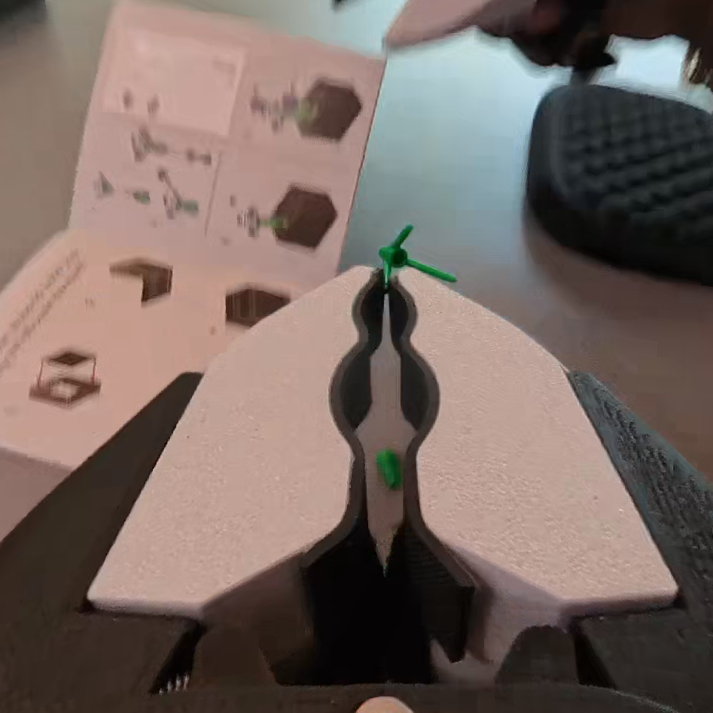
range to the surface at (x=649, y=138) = 326 millimeters
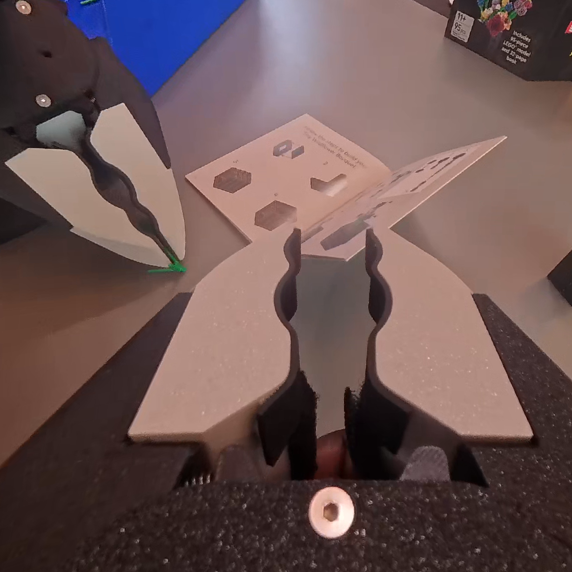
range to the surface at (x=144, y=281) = 246 millimeters
